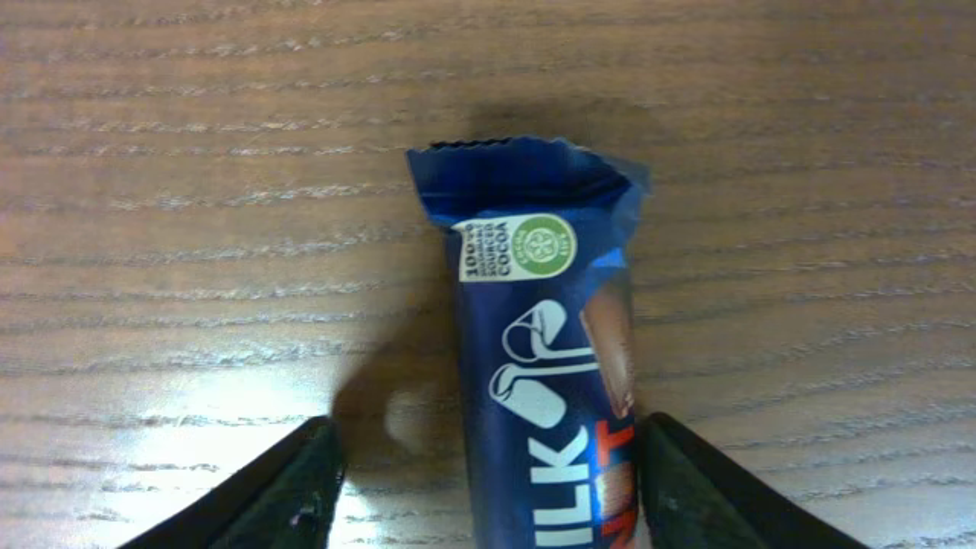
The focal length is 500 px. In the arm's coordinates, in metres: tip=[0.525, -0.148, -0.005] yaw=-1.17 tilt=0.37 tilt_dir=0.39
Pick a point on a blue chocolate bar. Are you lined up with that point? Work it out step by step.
Blue chocolate bar: at (542, 382)
Spot straight below the gripper: (482, 454)
Offset right in the picture: about 0.009 m
Offset up in the picture: about 0.019 m
Picture right, in the arm's axes = (cos(yaw), sin(yaw)) = (cos(-1.17), sin(-1.17)) = (0.390, -0.921)
Picture up, in the arm's axes = (-sin(yaw), cos(yaw)) = (0.921, 0.390)
Move = offset right * picture right + offset up * picture up = 0.009 * (0.390, -0.921) + 0.019 * (0.921, 0.390) = (0.021, -0.001) m
Target = tip + move = (0.525, -0.148) + (0.021, -0.001) = (0.546, -0.149) m
Length of the move = sqrt(0.021^2 + (-0.001)^2) = 0.021 m
Lined up (within 0.02 m)? 0.021 >= 0.02, so no
